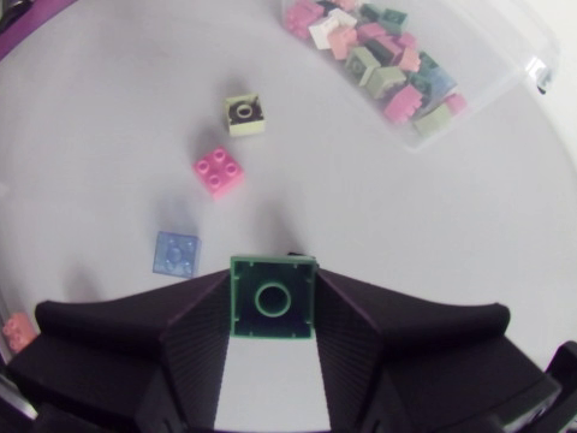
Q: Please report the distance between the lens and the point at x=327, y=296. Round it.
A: 9 cm
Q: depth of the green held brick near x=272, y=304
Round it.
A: 10 cm
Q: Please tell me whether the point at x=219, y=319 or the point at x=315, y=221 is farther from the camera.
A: the point at x=315, y=221
